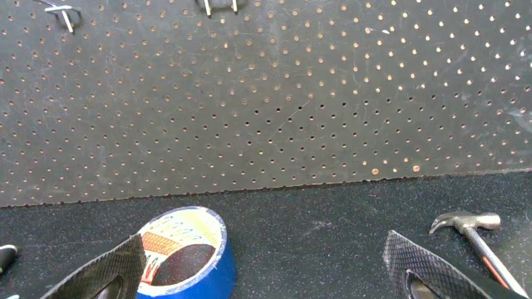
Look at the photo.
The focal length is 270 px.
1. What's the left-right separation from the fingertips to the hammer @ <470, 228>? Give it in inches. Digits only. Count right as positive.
+7.5
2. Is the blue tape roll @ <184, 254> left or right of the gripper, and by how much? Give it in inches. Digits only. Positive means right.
-3.3
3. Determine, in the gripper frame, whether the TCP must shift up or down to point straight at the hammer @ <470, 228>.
down
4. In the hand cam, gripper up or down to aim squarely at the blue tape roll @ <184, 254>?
down
